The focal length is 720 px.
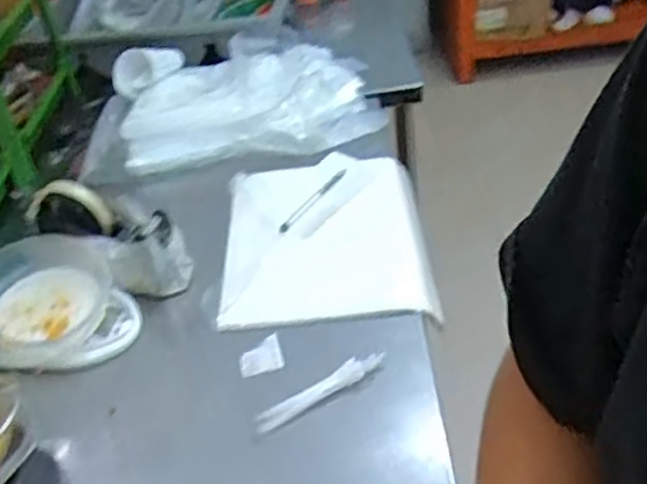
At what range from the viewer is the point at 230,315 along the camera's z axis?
73.2cm

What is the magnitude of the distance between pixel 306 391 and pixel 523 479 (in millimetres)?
287

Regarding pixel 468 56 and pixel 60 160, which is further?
pixel 468 56

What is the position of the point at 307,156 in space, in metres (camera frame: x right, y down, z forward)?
(-0.021, -0.110, 0.928)

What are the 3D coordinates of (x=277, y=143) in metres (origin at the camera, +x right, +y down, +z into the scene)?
(-0.061, -0.131, 0.945)

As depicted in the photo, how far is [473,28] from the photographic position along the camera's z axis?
2.402 m

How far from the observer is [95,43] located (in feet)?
3.955

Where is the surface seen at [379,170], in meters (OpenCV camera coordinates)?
(0.068, -0.088, 0.892)

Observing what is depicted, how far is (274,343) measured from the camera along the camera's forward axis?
693 millimetres

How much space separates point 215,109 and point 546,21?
1842 mm

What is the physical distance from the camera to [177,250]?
30.43 inches

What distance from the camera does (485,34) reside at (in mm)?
2427

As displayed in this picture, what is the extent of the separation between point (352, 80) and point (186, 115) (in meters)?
0.244

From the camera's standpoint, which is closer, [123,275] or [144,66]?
[123,275]

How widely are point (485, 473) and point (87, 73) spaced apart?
3.521 feet

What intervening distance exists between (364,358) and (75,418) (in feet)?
0.868

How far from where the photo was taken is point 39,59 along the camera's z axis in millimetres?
1180

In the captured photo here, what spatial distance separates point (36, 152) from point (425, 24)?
155.5cm

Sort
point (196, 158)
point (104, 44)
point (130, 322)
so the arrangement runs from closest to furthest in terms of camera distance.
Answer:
1. point (130, 322)
2. point (196, 158)
3. point (104, 44)

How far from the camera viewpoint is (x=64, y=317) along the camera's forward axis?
0.708 m

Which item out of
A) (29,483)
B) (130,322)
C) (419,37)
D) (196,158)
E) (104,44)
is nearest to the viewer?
(29,483)

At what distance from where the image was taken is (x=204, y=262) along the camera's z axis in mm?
1051

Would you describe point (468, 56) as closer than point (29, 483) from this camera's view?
No
